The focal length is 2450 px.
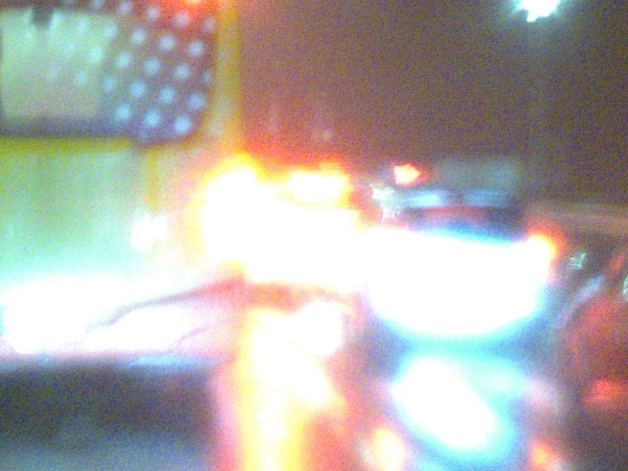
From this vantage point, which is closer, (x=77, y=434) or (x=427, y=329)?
(x=77, y=434)

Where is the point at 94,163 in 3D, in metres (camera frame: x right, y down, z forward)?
(-1.35, -0.44, 14.97)

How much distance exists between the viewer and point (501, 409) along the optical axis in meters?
21.5

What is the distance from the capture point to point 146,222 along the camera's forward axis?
15.0 meters

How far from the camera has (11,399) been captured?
15.0 metres

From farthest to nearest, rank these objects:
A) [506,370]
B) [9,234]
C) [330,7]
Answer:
[330,7] → [506,370] → [9,234]

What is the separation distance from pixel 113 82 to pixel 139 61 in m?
0.22

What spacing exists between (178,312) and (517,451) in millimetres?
7088

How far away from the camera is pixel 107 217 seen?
15.0 m

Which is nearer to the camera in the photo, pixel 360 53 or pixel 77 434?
pixel 77 434

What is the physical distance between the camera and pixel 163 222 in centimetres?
1501

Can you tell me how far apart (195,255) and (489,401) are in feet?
22.7

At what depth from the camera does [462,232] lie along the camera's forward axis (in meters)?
21.5

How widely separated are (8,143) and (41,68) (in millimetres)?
494

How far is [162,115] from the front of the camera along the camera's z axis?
49.3 feet

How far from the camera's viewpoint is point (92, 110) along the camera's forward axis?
49.1 ft

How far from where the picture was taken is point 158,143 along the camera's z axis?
1499 cm

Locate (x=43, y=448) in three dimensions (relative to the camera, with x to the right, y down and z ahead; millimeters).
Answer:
(-1647, 1289, 14799)

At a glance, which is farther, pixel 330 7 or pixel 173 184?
pixel 330 7

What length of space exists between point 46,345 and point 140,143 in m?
1.36

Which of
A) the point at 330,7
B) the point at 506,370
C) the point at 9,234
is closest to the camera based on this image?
the point at 9,234

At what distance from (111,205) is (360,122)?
180 ft

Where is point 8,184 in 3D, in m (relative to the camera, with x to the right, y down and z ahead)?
(-1.88, -0.31, 14.94)
